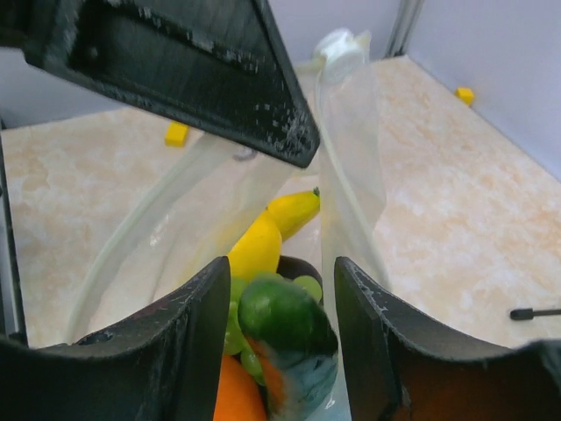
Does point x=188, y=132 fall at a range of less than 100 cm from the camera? Yes
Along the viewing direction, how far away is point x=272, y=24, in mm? It's 114 mm away.
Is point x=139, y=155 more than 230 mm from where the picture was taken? Yes
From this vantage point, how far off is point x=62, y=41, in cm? About 10 cm.
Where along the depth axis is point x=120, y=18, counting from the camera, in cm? Point x=120, y=18 sits about 10 cm away.
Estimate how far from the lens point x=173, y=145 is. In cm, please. About 52 cm.
